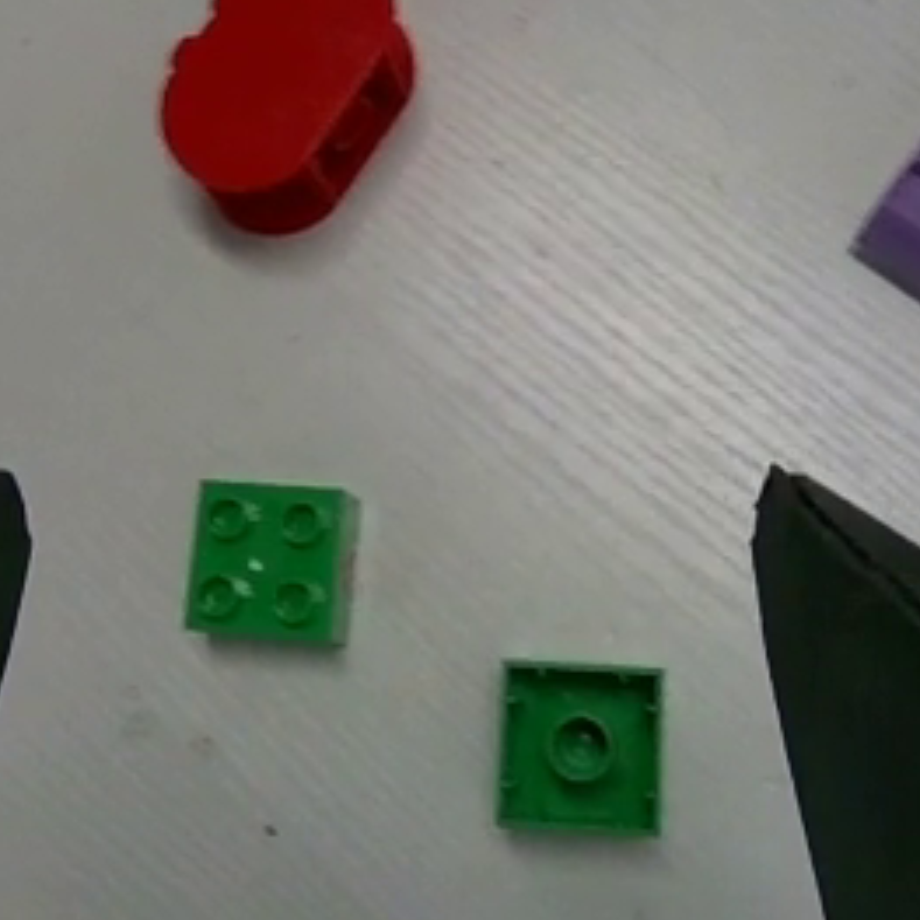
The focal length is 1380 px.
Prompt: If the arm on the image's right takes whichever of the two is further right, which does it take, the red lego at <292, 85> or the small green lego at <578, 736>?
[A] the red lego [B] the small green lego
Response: B

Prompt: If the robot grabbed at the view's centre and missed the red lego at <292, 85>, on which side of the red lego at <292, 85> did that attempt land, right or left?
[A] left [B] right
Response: B

